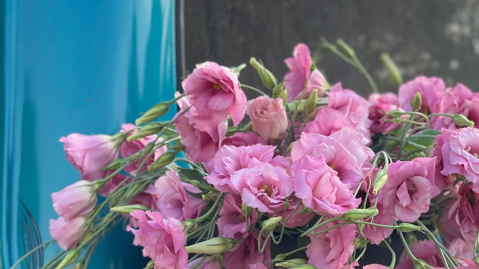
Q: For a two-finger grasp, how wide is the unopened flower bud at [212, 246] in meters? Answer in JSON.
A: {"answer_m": 0.02}
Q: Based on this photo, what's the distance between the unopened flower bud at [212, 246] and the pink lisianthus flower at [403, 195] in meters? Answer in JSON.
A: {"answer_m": 0.22}
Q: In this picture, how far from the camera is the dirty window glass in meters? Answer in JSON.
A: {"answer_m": 2.20}
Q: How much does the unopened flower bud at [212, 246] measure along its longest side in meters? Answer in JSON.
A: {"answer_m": 0.06}
